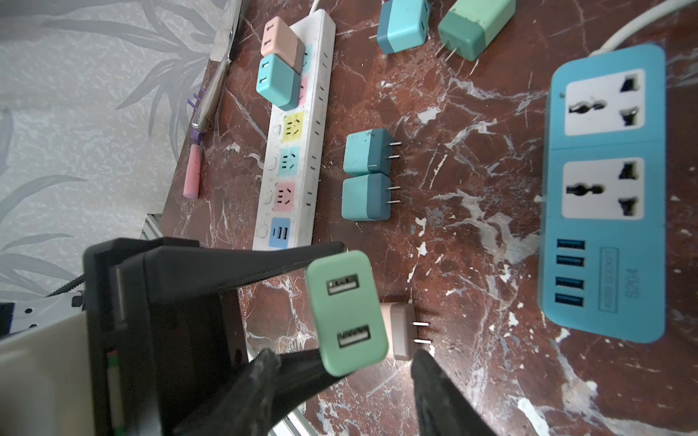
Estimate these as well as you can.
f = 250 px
how wide would u say the green adapter plug at (x=345, y=305) is
I need it in cm. 2.5
Give me the depth of the blue power strip at (x=602, y=291). I need it in cm. 14.0
Tell me the distance from the viewpoint to the teal plug at (x=277, y=77). I need it in cm. 28.4
